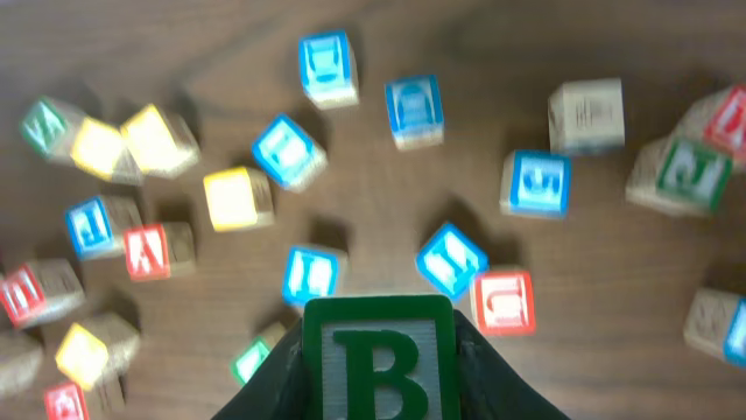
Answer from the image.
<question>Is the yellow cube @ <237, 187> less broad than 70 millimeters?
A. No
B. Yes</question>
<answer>B</answer>
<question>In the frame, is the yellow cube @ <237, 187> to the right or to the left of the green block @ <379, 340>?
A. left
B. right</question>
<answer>A</answer>
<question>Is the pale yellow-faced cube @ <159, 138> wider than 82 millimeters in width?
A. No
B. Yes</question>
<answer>A</answer>
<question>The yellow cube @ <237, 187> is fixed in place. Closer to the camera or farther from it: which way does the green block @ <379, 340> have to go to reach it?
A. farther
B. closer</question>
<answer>A</answer>
